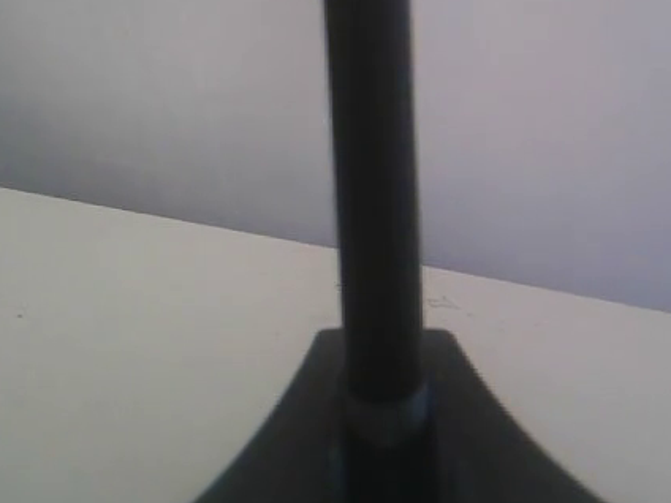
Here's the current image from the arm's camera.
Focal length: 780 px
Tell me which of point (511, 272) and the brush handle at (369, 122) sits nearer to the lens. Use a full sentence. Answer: Between point (511, 272) and the brush handle at (369, 122), the one more in the foreground is the brush handle at (369, 122).
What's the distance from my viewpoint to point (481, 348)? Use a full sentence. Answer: In camera coordinates, point (481, 348) has a depth of 0.479 meters.
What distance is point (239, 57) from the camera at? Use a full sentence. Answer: From the lens, point (239, 57) is about 0.630 meters away.
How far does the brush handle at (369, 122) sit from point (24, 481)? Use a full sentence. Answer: The straight-line distance between point (24, 481) and the brush handle at (369, 122) is 0.427 meters.
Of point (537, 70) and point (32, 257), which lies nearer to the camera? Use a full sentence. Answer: Of point (32, 257) and point (537, 70), the one nearer the lens is point (537, 70).
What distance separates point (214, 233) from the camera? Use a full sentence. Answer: Looking through the camera, point (214, 233) is about 0.636 meters away.
